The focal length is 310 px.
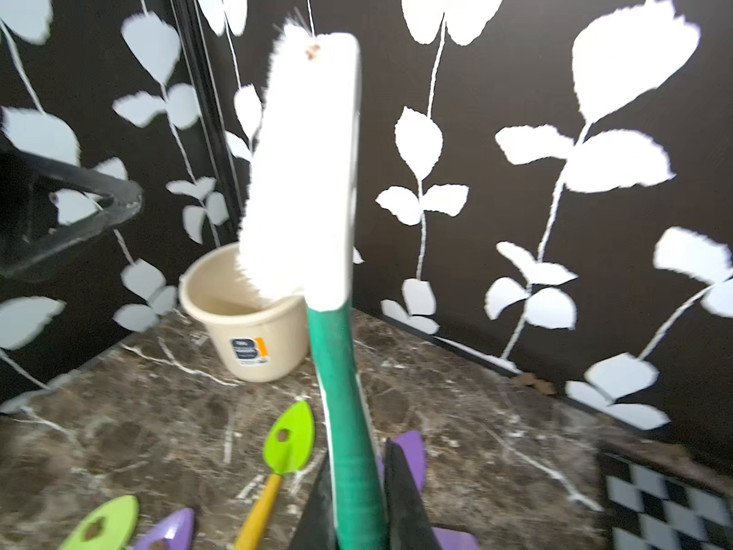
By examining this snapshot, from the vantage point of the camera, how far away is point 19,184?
0.17 metres

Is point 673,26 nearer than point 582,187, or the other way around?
point 673,26

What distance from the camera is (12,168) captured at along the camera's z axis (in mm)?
168

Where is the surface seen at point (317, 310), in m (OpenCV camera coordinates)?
(-0.012, 0.008, 0.071)

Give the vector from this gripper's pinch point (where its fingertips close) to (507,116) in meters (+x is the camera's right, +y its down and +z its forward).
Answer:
(0.194, -0.254, 0.337)

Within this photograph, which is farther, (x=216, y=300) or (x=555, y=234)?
(x=216, y=300)

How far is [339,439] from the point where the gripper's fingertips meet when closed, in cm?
3.4

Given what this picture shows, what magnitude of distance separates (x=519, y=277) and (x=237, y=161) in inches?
26.48

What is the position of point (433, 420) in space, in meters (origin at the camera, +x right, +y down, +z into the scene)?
(0.112, 0.229, 0.519)

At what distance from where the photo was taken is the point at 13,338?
51.8 centimetres

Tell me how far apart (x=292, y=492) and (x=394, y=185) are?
489 mm

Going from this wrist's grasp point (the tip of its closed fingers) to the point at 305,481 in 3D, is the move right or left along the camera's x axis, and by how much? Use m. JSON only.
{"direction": "left", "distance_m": 0.088}

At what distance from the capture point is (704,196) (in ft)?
1.21

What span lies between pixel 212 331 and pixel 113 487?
24.3 centimetres

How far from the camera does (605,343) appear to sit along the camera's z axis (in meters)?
0.51

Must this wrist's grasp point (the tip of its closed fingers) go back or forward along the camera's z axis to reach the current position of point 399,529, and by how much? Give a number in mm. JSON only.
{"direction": "back", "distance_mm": 33}

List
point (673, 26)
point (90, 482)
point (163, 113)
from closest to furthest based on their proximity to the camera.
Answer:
point (673, 26), point (90, 482), point (163, 113)

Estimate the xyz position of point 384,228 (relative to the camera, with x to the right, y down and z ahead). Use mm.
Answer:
(36, -86, 627)

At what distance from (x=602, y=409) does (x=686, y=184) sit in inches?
14.89

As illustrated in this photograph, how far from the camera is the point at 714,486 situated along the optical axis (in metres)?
0.46

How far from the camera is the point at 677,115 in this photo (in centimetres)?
35.0

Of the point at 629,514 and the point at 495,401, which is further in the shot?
the point at 495,401

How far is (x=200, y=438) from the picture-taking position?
18.91 inches

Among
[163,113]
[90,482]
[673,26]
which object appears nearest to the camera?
[673,26]

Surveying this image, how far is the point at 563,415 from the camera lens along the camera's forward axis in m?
0.53

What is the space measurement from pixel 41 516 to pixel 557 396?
0.83 metres

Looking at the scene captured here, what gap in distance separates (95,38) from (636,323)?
0.96m
